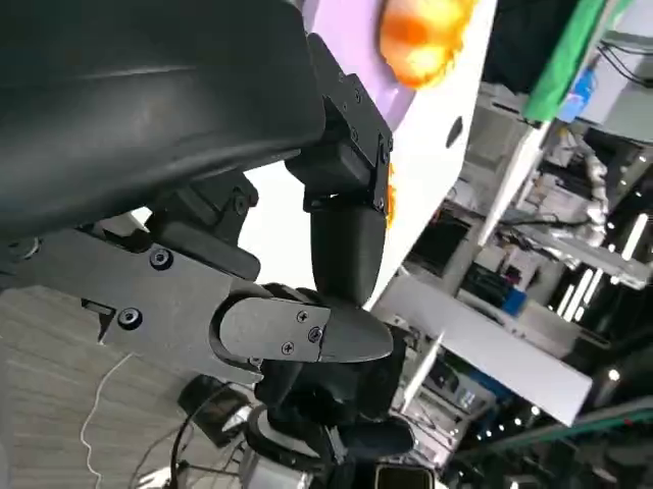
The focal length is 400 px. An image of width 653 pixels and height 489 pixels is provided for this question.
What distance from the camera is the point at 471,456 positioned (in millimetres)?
4693

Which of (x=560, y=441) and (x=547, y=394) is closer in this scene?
(x=547, y=394)

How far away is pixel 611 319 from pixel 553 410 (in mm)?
2444

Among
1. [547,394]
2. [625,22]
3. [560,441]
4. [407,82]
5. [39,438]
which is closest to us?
[407,82]

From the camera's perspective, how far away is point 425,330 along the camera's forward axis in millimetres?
3186

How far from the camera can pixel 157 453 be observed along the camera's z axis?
1.860 metres

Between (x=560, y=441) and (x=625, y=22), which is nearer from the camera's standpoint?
(x=625, y=22)

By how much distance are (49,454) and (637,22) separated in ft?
8.503

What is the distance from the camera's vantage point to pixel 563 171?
2.664m

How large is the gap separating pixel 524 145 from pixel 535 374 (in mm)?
2296

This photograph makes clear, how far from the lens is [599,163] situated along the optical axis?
2.080 m

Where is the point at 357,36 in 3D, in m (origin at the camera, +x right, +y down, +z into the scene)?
(0.020, -0.165, 0.312)

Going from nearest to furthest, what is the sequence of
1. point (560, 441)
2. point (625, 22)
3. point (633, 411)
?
point (625, 22) → point (633, 411) → point (560, 441)

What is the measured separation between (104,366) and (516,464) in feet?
15.667

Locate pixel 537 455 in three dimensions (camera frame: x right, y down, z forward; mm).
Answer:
(2266, 2332, 4388)

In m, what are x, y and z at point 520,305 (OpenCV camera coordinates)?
(2.239, 0.704, 4.744)

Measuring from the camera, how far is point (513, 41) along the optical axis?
0.861m

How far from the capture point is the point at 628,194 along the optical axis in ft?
15.196

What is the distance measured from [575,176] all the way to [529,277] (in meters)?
2.419

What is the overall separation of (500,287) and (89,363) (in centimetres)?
454.0

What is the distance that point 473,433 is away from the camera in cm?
474.5

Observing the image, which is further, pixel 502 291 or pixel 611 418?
pixel 502 291

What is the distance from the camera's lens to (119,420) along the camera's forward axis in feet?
4.927
